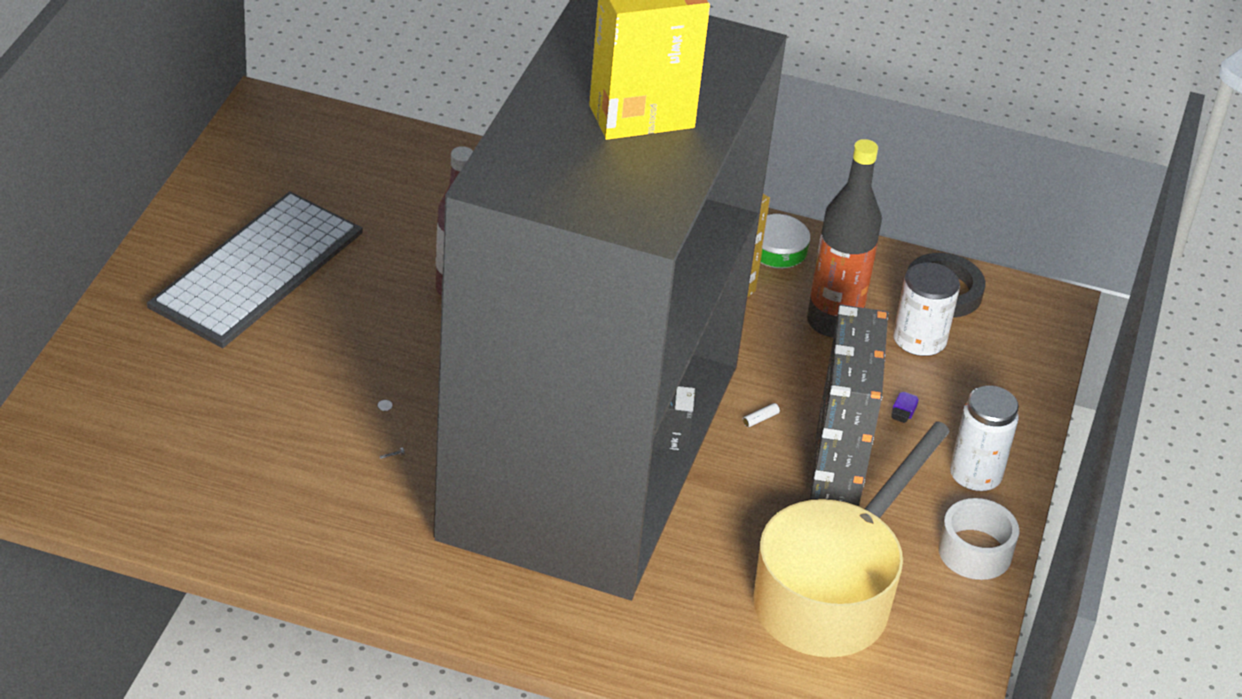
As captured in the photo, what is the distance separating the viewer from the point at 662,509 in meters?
2.995

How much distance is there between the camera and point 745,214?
3.014 m

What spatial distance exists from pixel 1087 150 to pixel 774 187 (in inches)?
24.89

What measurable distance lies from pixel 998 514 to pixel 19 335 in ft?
4.127

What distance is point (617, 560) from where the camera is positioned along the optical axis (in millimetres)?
2854

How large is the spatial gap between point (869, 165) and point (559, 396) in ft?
2.048

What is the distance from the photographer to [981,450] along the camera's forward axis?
3.021 metres

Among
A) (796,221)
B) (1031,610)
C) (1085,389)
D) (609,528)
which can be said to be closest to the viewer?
(609,528)

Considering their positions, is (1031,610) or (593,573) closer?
(593,573)

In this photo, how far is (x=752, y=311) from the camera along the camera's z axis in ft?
10.816

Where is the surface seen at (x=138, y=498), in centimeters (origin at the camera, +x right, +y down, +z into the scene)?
(-59.4, 18.3, 295.3)

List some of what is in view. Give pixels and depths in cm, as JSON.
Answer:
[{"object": "plug", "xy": [904, 407], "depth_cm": 315.7}, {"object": "bottle", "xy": [846, 244], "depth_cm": 315.8}]

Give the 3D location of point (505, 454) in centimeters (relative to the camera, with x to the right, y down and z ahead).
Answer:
(-13.5, 12.3, 280.0)

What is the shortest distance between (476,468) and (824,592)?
1.494 feet

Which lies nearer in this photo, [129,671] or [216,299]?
[216,299]

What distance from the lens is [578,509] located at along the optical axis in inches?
110.99

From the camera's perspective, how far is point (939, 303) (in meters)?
3.189

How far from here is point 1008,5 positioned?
17.822 ft
